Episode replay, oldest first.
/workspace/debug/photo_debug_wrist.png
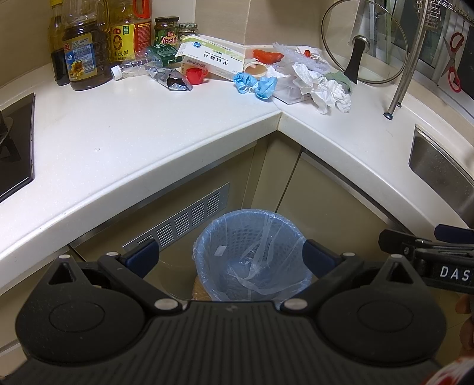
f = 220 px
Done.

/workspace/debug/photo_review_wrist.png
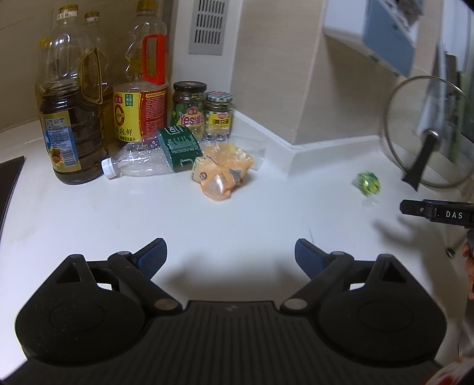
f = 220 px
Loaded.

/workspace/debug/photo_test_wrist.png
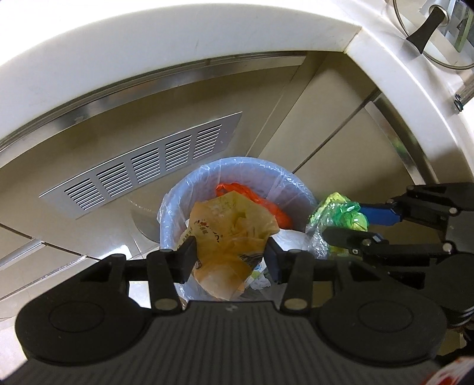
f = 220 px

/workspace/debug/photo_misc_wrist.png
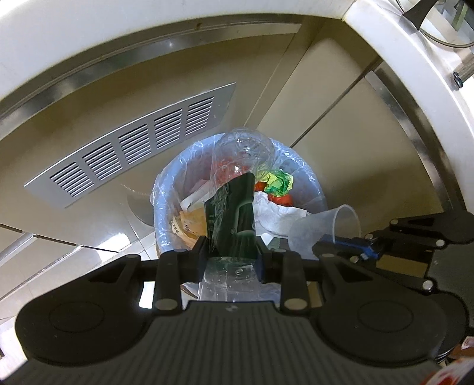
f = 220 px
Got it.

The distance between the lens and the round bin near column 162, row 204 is 10.1 inches.
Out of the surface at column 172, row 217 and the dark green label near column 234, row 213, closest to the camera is the dark green label near column 234, row 213.
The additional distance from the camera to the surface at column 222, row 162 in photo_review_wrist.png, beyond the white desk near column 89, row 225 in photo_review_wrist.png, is 2.7 inches.
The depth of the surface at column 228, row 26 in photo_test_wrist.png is 3.7 inches.
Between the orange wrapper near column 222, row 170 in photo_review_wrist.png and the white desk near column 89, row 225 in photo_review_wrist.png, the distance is 7.9 inches.
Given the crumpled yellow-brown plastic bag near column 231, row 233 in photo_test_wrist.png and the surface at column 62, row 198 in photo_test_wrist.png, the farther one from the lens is the surface at column 62, row 198 in photo_test_wrist.png.
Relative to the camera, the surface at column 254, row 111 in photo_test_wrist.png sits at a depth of 9.8 inches.
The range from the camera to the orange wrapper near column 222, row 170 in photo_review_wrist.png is 12.2 inches.
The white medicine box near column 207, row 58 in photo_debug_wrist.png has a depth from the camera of 14.7 inches.
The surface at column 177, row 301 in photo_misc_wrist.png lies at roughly 2.5 inches from the camera.
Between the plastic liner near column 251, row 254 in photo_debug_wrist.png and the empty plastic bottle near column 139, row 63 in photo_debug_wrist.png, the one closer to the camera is the empty plastic bottle.
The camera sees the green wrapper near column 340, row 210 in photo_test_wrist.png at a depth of 6.8 inches.
